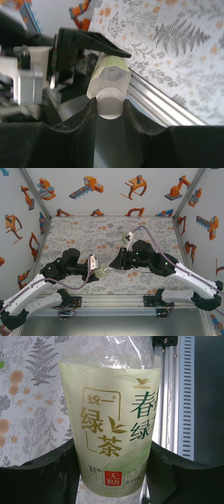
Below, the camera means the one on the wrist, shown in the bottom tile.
How much farther the surface at 216,369 is than the bottle at pixel 110,427 from the camera: 30 cm.
From where the picture was taken, the surface at 7,375 is about 40 cm away.
From the bottle at pixel 110,427 to the surface at 151,446 it is 5 cm.
The segment joining the surface at 7,375 and the surface at 118,481 has a length of 47 cm.
The surface at 118,481 has a depth from the camera of 10 cm.
